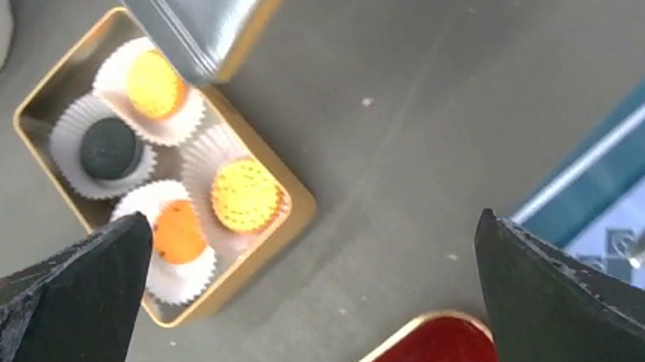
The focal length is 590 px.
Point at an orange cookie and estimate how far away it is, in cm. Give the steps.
Position in the image: (178, 237)
Edges: (165, 207), (186, 262)
Apparent size = √((186 - 165)² + (262 - 207)²) = 59 px
Physical size ≈ 4.0 cm
Depth = focal length × physical size / apparent size = 590 × 4.0 / 59 = 40.0 cm
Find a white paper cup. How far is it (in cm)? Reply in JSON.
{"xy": [88, 112], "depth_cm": 43.0}
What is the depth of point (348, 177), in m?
0.39
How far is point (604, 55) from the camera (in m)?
0.36
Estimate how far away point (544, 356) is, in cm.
10.6
